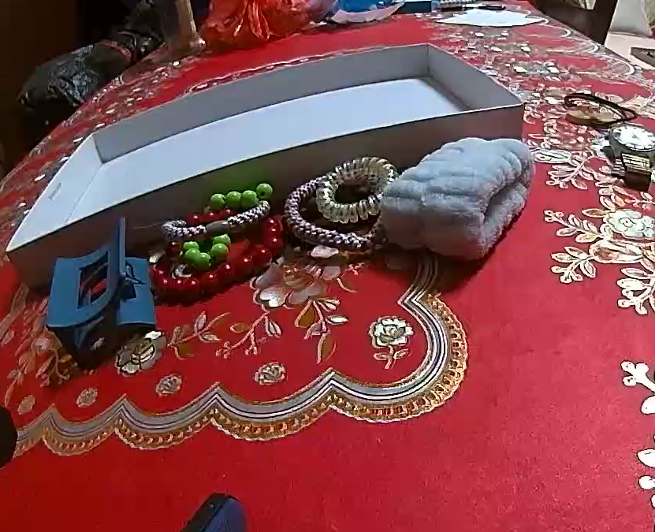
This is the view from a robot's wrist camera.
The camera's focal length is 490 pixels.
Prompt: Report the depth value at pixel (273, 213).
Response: 272 millimeters

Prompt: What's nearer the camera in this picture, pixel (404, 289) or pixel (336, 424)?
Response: pixel (336, 424)

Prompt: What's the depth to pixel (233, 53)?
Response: 782 millimeters

